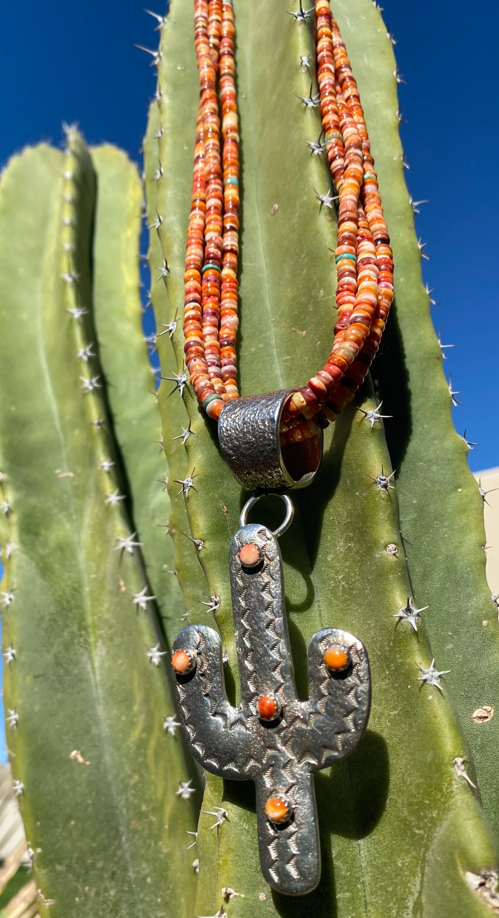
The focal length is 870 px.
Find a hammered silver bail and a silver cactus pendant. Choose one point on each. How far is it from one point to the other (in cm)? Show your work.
Hammered silver bail: at (265, 444), depth ≈ 16.5 cm
Silver cactus pendant: at (271, 706), depth ≈ 15.7 cm
Gap across the image ≈ 4.7 cm
Depth gap = 16.5 - 15.7 = 0.8 cm
Distance = √(gap across the image² + depth gap²) = √(4.7² + 0.8²) = 4.8 cm
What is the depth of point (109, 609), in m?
0.22
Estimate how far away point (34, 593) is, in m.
0.22
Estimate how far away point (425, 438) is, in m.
0.19
